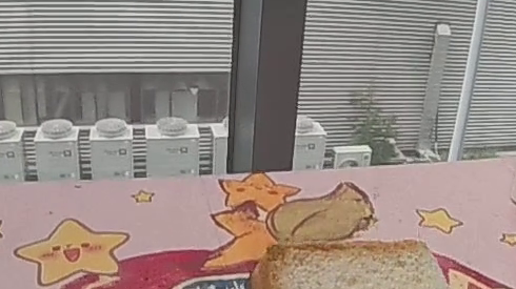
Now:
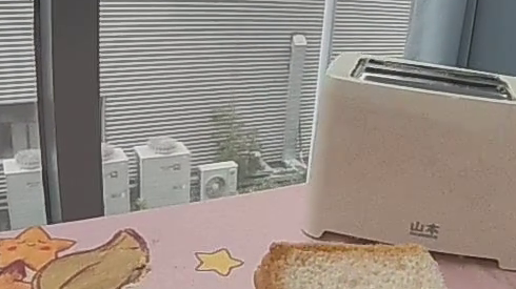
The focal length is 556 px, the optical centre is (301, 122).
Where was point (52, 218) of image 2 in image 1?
[240, 173]
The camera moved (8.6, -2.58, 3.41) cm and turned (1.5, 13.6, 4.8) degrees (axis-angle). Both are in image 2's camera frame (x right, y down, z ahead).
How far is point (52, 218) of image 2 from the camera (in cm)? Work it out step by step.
In image 1: (240, 173)
Lens distortion: too large to triangulate
Depth ≈ 79.2 cm
